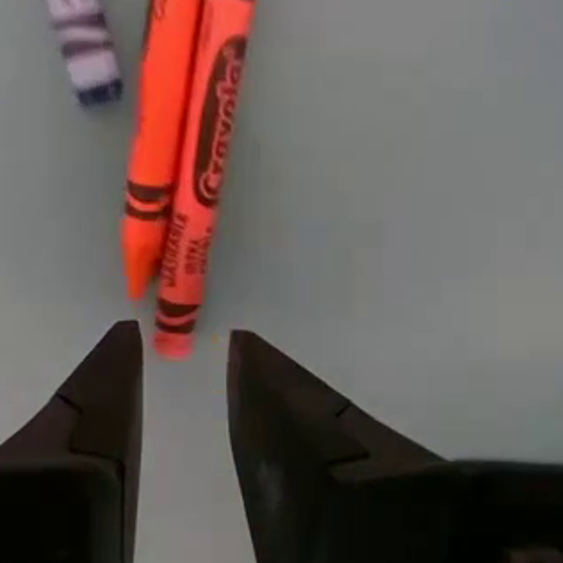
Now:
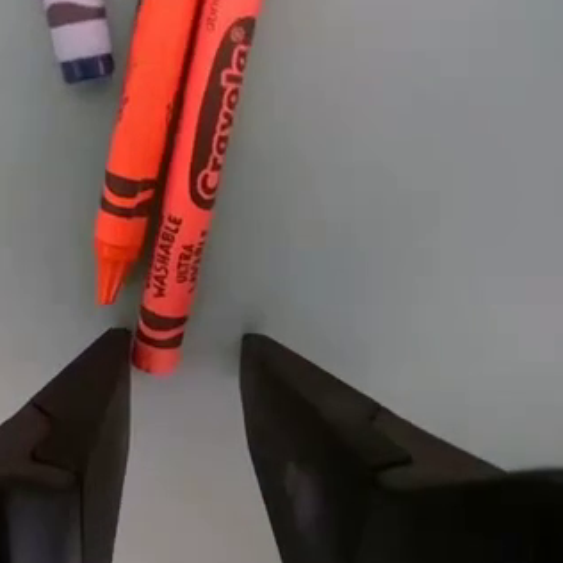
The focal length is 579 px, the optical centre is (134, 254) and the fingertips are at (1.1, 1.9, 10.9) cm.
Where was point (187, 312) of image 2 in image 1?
[198, 301]
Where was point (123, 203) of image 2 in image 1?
[147, 208]
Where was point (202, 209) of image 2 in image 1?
[205, 207]
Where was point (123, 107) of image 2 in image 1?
[140, 125]
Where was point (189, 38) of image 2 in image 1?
[190, 60]
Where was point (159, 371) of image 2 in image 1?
[173, 355]
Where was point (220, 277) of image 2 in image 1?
[227, 269]
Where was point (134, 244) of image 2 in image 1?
[157, 244]
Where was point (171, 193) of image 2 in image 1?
[179, 194]
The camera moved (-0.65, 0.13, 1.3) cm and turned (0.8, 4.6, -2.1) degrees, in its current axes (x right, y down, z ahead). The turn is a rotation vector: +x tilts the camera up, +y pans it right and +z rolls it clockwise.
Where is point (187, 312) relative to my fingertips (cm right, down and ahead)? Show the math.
In image 1: (198, 301)
Lens distortion: small
Without the rotation = (198, 301) rotated by (-0.8, -4.6, 2.1) degrees = (149, 310)
Parallax in x = 149 - 187 = -38 px
Pixels from centre = 149 - 134 = 15 px
Depth = (focal length × move right - pixels from centre × move ahead) / parallax = (579 × (-0.65) - 15 × 1.3) / (-38) = (-376.35 - 19.5) / (-38) = -395.85 / (-38) = 10.4 cm
Right of the camera = (x - centre x) × depth / focal length = (187 - 134) × 10.4 / 579 = 1.0 cm
Down from the camera = (y - centre y) × depth / focal length = (312 - 254) × 10.4 / 579 = 1.0 cm
Offset = (right, down, depth) - fingertips = (1.0, 1.0, 10.4) - (1.1, 1.9, 10.9) = (-0.1, -0.9, -0.5) cm
Is that point where the fingertips would close? yes
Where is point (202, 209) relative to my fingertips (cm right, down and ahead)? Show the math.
In image 1: (205, 207)
Lens distortion: small
Without the rotation = (205, 207) rotated by (-0.8, -4.6, 2.1) degrees = (160, 217)
Parallax in x = 160 - 202 = -42 px
Pixels from centre = 160 - 134 = 26 px
Depth = (focal length × move right - pixels from centre × move ahead) / parallax = (579 × (-0.65) - 26 × 1.3) / (-42) = (-376.35 - 33.8) / (-42) = -410.15 / (-42) = 9.8 cm
Right of the camera = (x - centre x) × depth / focal length = (202 - 134) × 9.8 / 579 = 1.2 cm
Down from the camera = (y - centre y) × depth / focal length = (209 - 254) × 9.8 / 579 = -0.8 cm
Offset = (right, down, depth) - fingertips = (1.2, -0.8, 9.8) - (1.1, 1.9, 10.9) = (0.1, -2.7, -1.1) cm
Is that point where the fingertips would close? no
